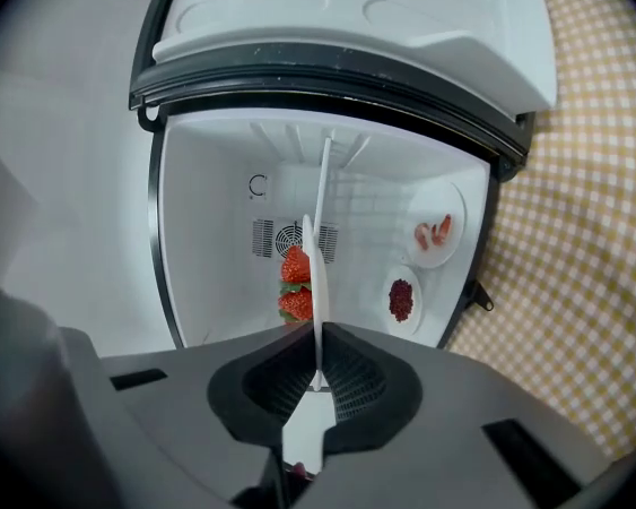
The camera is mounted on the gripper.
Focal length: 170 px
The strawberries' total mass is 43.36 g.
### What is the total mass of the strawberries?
43.36 g

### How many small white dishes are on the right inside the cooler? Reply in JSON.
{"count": 2}

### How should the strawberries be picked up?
Gently, without squeezing them.

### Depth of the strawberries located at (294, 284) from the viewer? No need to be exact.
15 centimeters

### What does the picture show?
A gripper reaches into an open cooler with a white interior that holds some food, next to a checkered cloth.

